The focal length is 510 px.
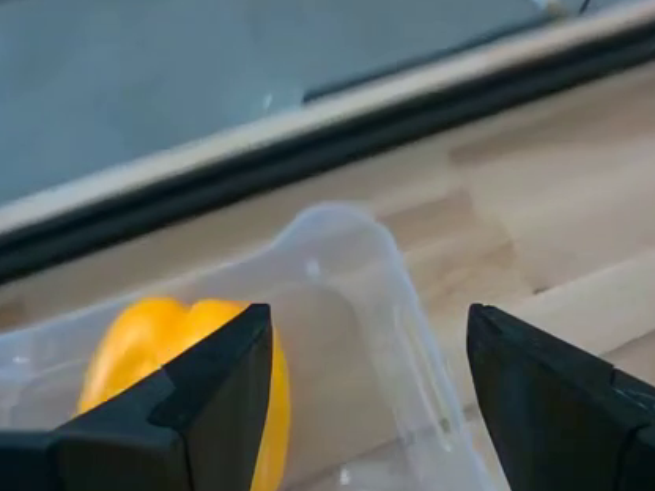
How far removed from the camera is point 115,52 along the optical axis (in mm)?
1142

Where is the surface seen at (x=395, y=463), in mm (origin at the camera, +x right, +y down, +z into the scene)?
(31, 100, 234)

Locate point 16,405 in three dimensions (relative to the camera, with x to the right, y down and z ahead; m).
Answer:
(-0.148, 0.076, 0.241)

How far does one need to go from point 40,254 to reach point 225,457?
0.225 meters

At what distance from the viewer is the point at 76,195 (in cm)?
25.9

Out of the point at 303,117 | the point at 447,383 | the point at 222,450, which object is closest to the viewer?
the point at 222,450

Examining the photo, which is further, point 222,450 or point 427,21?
point 427,21

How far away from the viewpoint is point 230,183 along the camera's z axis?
0.854ft

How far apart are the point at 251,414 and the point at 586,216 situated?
23.6cm

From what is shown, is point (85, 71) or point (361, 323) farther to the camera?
point (85, 71)

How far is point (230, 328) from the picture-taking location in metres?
0.093

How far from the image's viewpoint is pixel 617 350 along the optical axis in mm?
248

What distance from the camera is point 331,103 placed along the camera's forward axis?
27.2 centimetres

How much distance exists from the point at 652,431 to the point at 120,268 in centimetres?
24.7

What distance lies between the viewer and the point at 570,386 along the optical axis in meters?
0.069

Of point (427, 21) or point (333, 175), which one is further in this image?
point (427, 21)

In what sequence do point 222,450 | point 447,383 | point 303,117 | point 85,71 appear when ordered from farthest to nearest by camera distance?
1. point 85,71
2. point 303,117
3. point 447,383
4. point 222,450

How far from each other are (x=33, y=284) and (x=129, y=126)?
913mm

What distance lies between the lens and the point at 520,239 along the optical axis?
0.860 feet

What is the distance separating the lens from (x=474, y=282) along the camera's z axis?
25.6cm

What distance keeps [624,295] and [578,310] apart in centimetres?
2.5

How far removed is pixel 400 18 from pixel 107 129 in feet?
2.300

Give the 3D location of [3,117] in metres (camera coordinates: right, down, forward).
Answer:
(-0.704, -0.279, 1.091)
